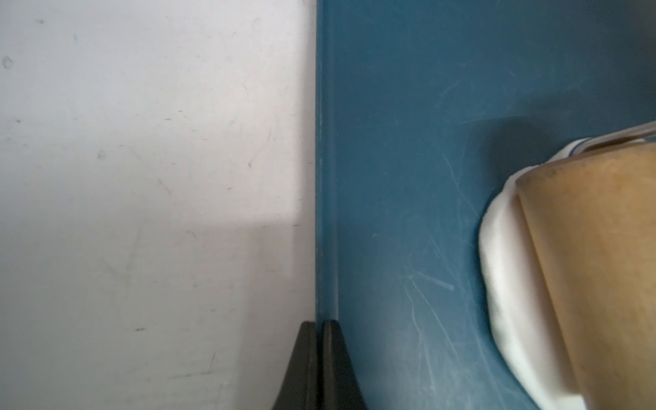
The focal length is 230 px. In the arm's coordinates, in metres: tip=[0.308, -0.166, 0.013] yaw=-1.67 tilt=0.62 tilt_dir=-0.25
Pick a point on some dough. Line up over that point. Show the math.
Dough: at (504, 283)
Where the gripper would land: (324, 330)
Offset right in the image ≈ 0.072 m
Offset up in the image ≈ 0.017 m
Image right, in the arm's axes = (cos(yaw), sin(yaw)) = (cos(-1.67), sin(-1.67)) = (-0.099, -0.995)
Image up, in the arm's axes = (-sin(yaw), cos(yaw)) = (0.995, -0.099)
Move = offset right · image right + offset up · image up = 0.072 · (-0.099, -0.995) + 0.017 · (0.995, -0.099) = (0.010, -0.073) m
New position = tip + move = (0.308, -0.166) + (0.010, -0.073) = (0.318, -0.239) m
Distance to move = √(0.010² + (-0.073)²) = 0.074 m
Lined up to begin with (within 0.02 m)? 0.074 ≥ 0.02, so no
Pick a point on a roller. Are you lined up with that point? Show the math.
Roller: at (596, 267)
Where the gripper would land: (324, 330)
Offset right in the image ≈ 0.084 m
Offset up in the image ≈ 0.026 m
Image right, in the arm's axes = (cos(yaw), sin(yaw)) = (cos(-1.67), sin(-1.67)) = (-0.099, -0.995)
Image up, in the arm's axes = (-sin(yaw), cos(yaw)) = (0.995, -0.099)
Move = offset right · image right + offset up · image up = 0.084 · (-0.099, -0.995) + 0.026 · (0.995, -0.099) = (0.018, -0.086) m
New position = tip + move = (0.308, -0.166) + (0.018, -0.086) = (0.326, -0.252) m
Distance to move = √(0.018² + (-0.086)²) = 0.088 m
Lined up (within 0.02 m)? 0.088 ≥ 0.02, so no
